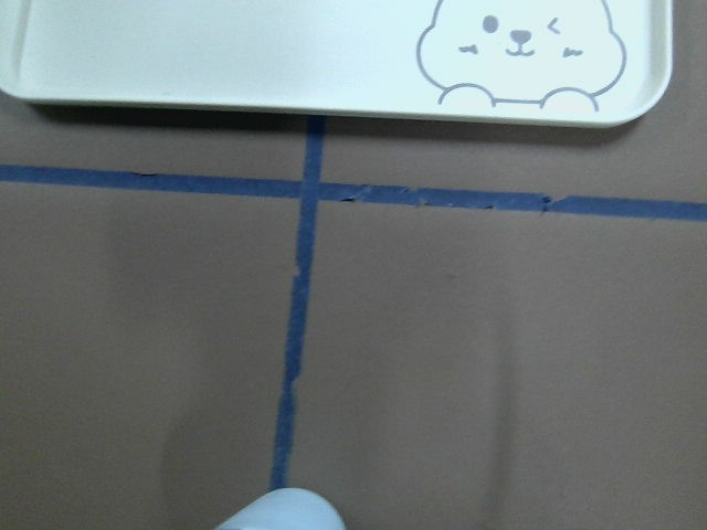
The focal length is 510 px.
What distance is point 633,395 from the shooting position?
258 millimetres

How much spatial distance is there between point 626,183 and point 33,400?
34.0 centimetres

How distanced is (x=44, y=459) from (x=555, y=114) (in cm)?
33.1

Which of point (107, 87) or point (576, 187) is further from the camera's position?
point (107, 87)

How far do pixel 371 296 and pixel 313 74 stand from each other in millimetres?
129

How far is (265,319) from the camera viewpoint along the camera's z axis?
274 millimetres

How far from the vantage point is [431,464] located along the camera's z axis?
26.0 cm

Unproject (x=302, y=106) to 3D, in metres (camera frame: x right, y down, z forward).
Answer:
(-0.029, -0.086, 0.279)

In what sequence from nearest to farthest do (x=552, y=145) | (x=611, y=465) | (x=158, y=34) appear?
(x=611, y=465), (x=552, y=145), (x=158, y=34)

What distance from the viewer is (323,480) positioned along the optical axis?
262 millimetres

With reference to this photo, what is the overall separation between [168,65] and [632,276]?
0.281 metres

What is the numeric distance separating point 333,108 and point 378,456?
7.30 inches

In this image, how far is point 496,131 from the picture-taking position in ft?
0.916

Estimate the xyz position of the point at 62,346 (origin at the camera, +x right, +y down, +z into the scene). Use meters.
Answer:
(-0.160, 0.045, 0.279)

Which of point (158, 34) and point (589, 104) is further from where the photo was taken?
point (158, 34)

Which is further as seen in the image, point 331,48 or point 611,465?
point 331,48

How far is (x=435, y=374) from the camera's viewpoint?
265 millimetres

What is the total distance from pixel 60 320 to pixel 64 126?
11.2 cm

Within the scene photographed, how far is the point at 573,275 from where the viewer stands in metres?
0.267

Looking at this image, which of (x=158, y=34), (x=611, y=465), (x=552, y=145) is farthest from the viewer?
(x=158, y=34)

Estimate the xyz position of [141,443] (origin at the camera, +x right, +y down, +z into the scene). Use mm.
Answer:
(-113, 95, 270)

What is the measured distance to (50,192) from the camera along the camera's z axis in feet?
0.952

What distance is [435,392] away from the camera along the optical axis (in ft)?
0.866
